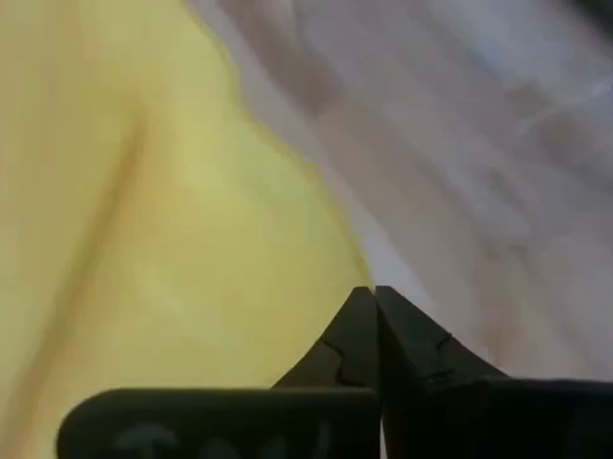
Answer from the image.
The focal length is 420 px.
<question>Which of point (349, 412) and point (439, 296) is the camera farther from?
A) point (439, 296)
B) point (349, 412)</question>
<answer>A)</answer>
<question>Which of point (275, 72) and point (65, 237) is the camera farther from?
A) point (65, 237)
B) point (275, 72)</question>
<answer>B)</answer>
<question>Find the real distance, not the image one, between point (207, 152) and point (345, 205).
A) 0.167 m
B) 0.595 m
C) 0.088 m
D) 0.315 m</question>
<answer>C)</answer>
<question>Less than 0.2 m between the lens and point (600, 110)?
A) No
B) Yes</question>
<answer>A)</answer>
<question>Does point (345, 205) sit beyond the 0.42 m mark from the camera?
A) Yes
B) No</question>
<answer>B)</answer>
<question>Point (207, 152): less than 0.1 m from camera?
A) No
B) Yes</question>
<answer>A)</answer>
